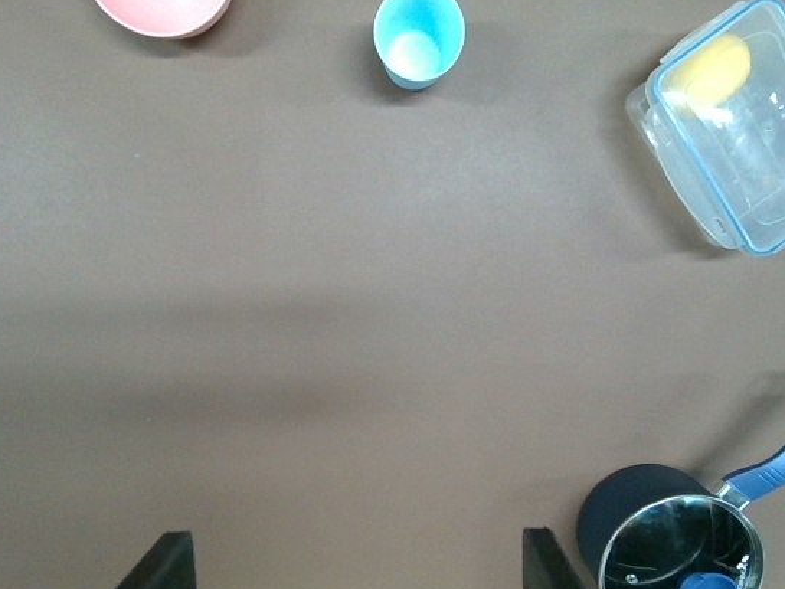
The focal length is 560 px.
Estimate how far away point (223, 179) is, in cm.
56.2
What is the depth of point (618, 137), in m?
0.56
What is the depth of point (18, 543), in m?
0.64
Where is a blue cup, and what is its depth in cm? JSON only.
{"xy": [418, 29], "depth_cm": 52.9}
